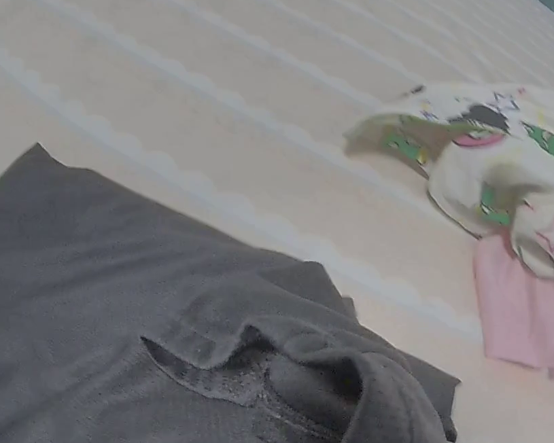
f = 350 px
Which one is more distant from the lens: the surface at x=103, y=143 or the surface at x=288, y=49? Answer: The surface at x=288, y=49.
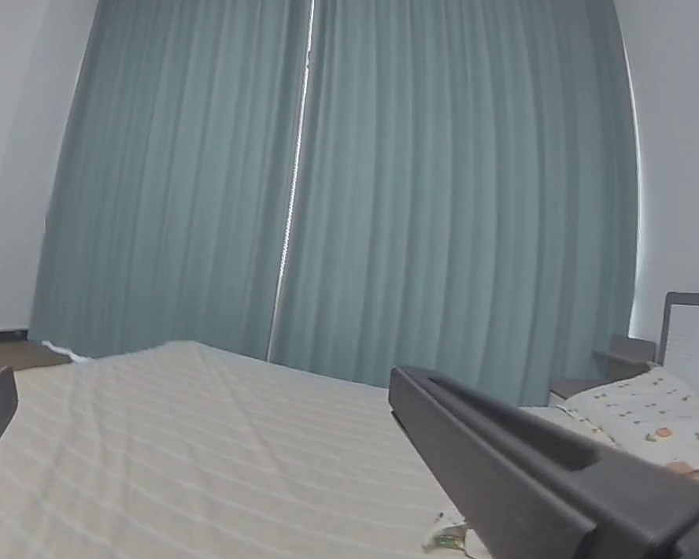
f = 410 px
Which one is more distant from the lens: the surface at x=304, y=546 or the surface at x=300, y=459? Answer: The surface at x=300, y=459.
